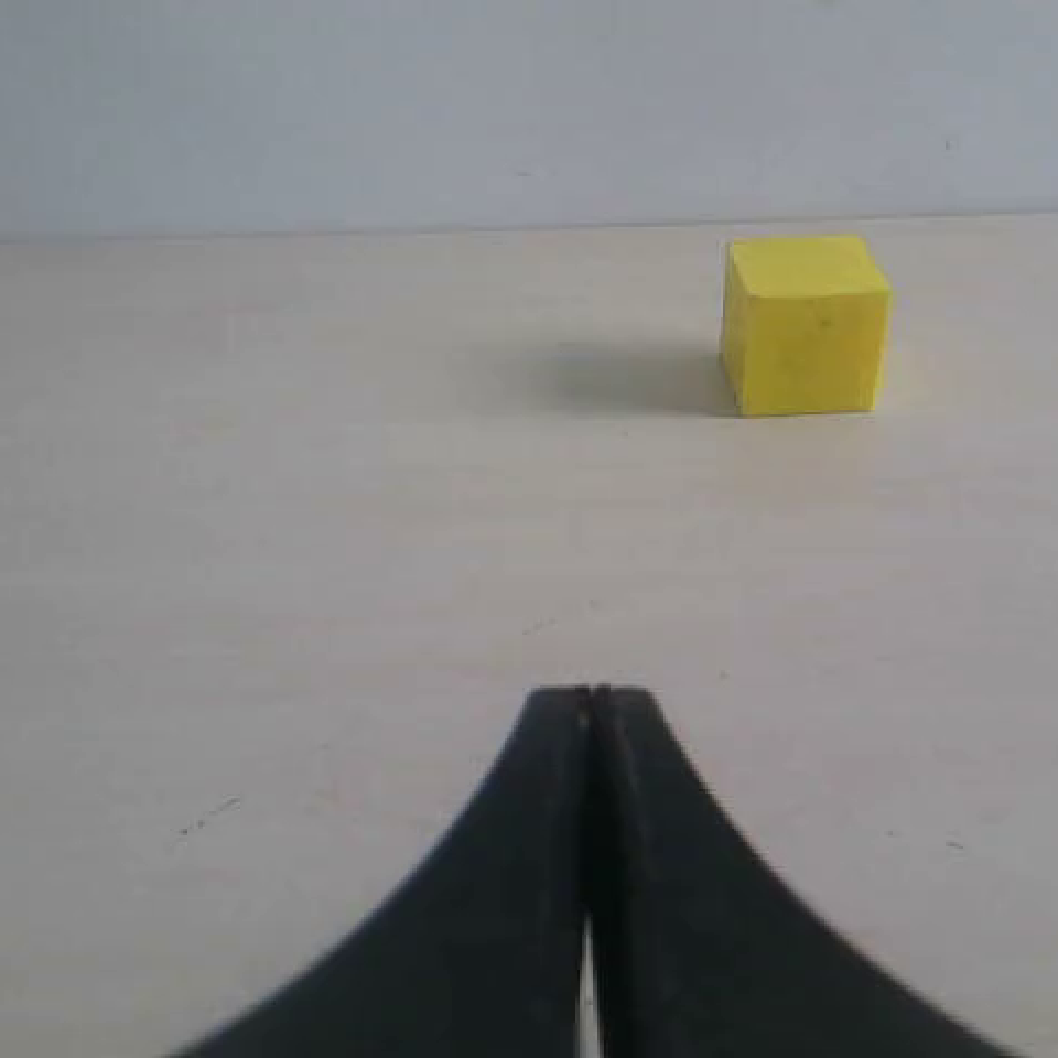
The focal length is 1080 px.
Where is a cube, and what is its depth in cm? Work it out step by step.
Location: (805, 298)
Endpoints: (805, 239), (805, 413)
Span in pixels = 413 - 239 = 174 px
True span ~ 7.8 cm
Distance from the camera = focal length * true span / span in pixels = 1080 * 7.8 / 174 = 48.4 cm
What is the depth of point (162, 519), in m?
0.44
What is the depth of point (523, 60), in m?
0.61
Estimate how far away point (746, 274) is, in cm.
46.9
